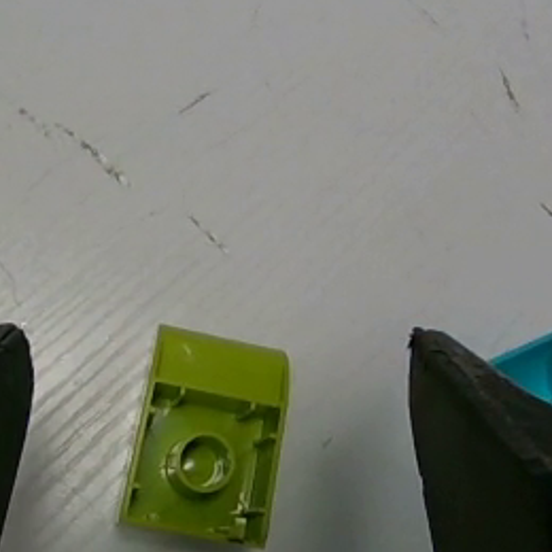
In reality, the lime green curved plastic brick seen at (x=213, y=415) is 0.032m wide.
Seen from the camera, the lime green curved plastic brick seen at (x=213, y=415) lies at a depth of 0.191m.
